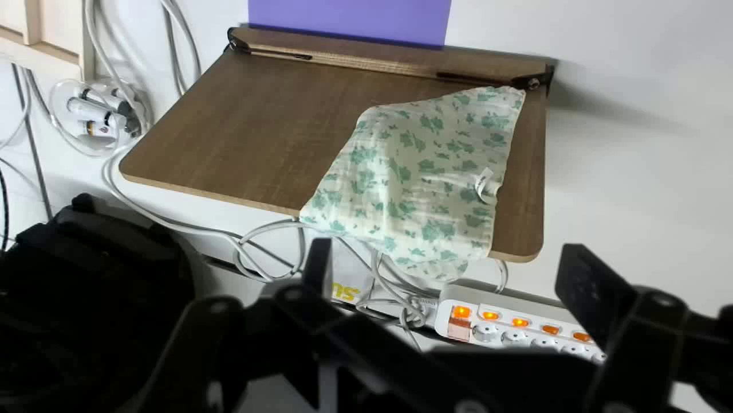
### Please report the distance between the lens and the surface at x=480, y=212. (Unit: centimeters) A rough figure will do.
35 cm.

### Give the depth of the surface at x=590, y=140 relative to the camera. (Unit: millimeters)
514 mm.

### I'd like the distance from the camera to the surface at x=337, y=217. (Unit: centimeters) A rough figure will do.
35 cm.

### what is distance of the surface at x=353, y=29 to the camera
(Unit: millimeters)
523 mm.

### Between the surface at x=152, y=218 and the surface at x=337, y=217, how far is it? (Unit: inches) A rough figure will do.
21 in.

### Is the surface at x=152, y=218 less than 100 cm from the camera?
Yes.

